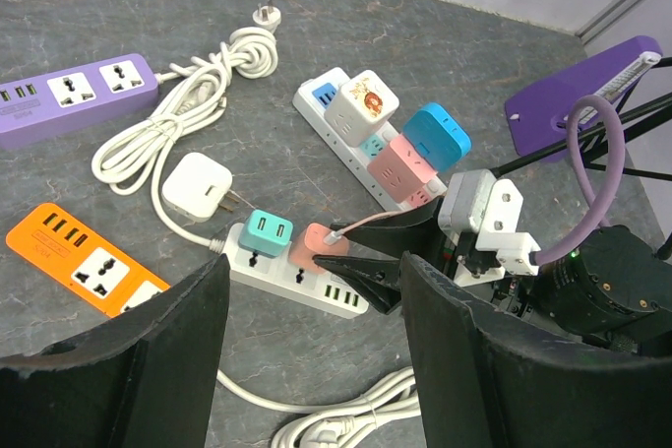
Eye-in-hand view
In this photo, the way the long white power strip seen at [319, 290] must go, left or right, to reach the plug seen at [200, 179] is left.
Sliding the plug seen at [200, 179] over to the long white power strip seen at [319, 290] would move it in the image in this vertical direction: down.
